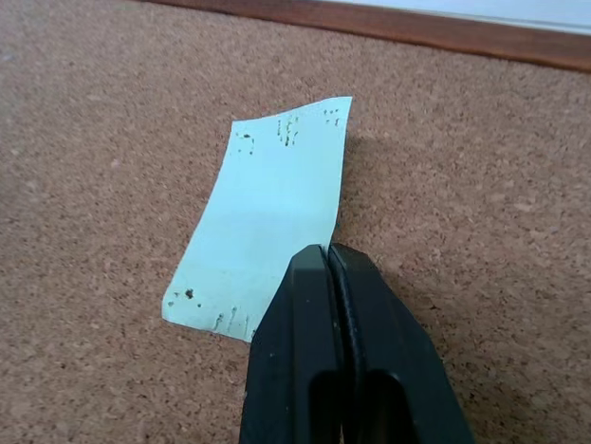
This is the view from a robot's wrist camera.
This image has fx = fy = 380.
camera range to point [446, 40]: 6 inches
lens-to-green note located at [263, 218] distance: 5 inches
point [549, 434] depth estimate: 3 inches
